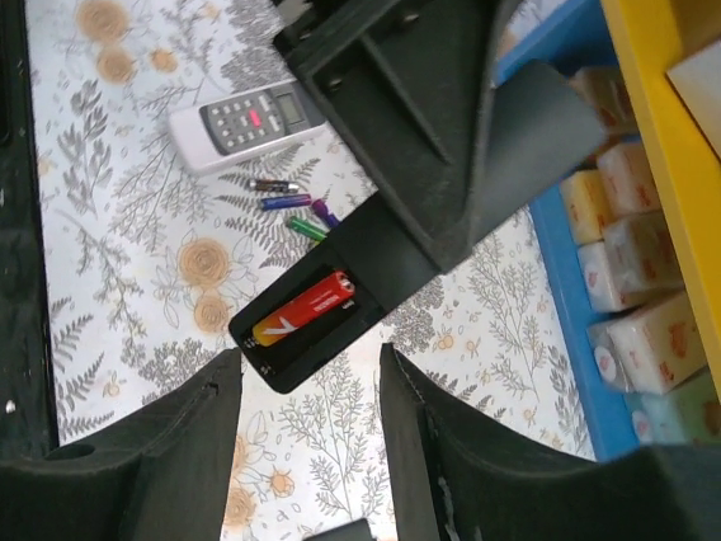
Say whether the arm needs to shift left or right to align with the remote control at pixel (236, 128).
Left
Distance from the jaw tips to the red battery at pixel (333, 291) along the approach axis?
1.4 inches
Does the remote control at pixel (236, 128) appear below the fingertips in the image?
No
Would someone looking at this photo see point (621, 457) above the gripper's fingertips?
No
